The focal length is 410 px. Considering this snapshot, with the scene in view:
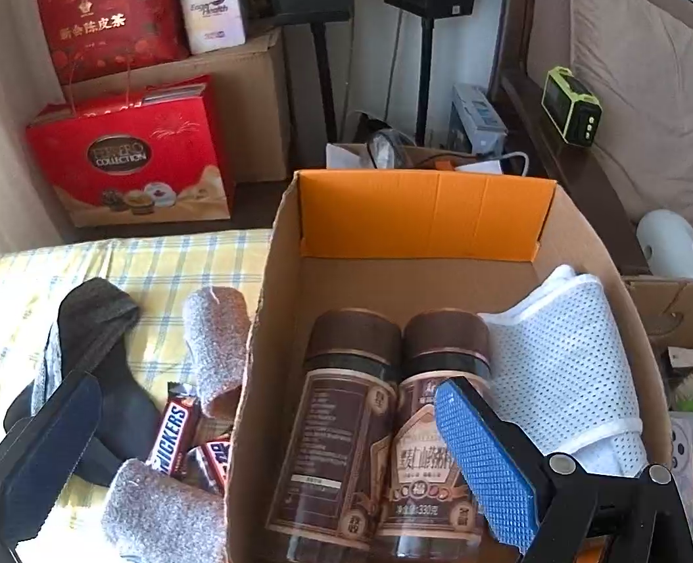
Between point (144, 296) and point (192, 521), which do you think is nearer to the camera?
point (192, 521)

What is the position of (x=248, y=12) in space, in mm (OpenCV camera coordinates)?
(-153, -473, 584)

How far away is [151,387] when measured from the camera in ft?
0.932

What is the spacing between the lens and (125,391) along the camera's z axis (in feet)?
0.900

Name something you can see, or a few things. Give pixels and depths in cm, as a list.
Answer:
- cardboard box (417, 216): 34.2 cm

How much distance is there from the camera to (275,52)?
58.1 centimetres

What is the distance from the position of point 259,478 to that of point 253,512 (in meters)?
0.021

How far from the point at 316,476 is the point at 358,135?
87.0 centimetres

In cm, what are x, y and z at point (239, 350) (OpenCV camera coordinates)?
(-6.7, 4.4, 24.7)

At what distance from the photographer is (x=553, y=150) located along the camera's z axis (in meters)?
0.562

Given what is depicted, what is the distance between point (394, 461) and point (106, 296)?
27.5 centimetres

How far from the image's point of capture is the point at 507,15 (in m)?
0.742

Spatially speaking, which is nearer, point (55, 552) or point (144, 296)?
point (55, 552)

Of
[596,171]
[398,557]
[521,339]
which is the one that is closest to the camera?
[398,557]

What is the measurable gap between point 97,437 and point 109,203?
1.635ft

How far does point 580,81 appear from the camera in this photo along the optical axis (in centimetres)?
62.3

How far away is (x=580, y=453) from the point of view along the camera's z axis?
19.7 centimetres

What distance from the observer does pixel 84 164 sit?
537 mm
